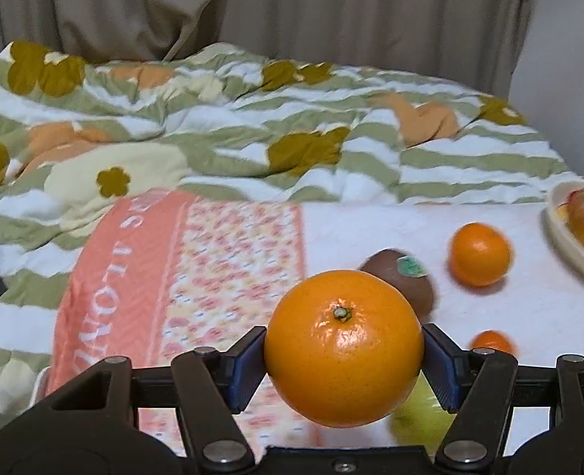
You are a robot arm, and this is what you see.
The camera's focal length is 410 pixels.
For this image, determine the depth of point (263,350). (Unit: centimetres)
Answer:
13.6 centimetres from the camera.
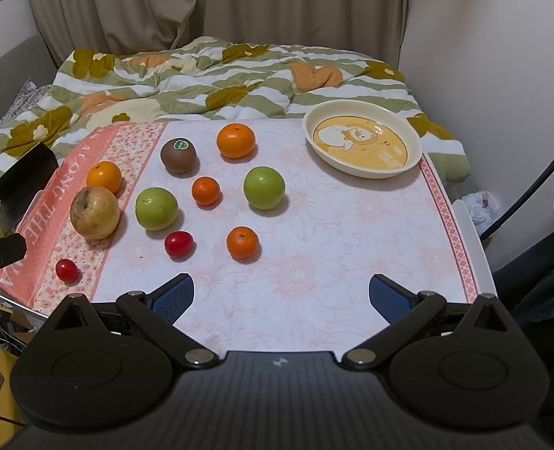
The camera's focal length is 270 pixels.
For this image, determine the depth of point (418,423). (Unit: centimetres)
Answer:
3.5 centimetres from the camera.
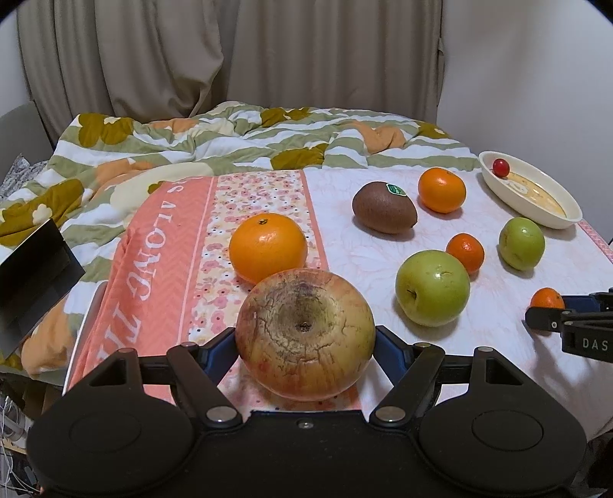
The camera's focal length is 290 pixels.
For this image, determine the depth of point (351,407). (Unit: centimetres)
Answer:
15.6 centimetres from the camera.
